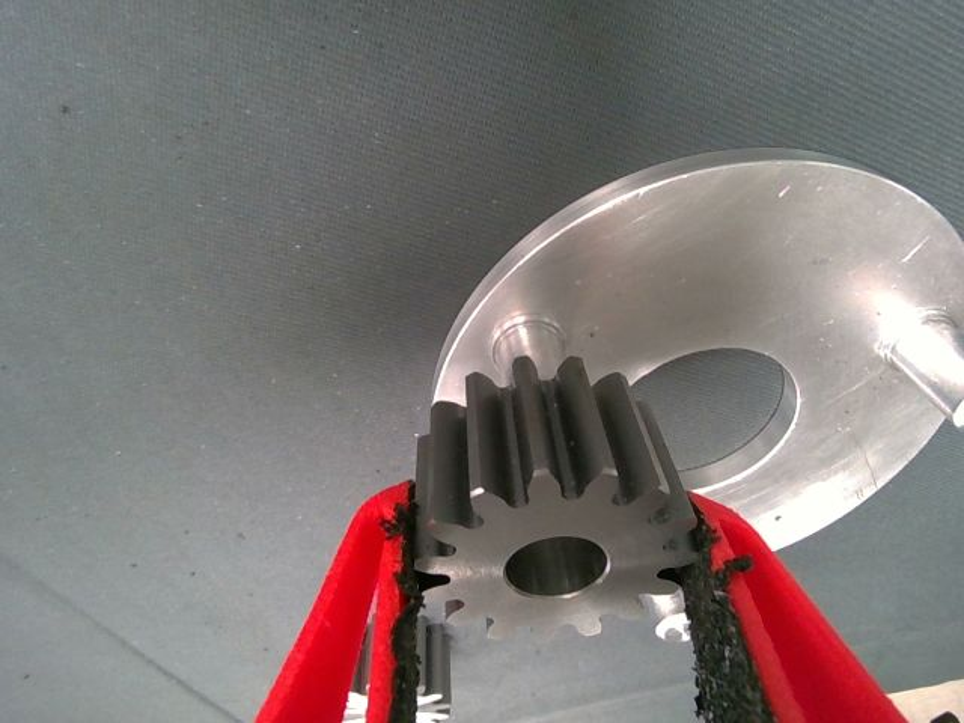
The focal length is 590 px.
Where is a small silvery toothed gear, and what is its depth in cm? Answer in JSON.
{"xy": [558, 512], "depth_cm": 7.6}
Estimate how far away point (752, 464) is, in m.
0.159
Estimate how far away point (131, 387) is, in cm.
13.4
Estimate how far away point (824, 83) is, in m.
0.106
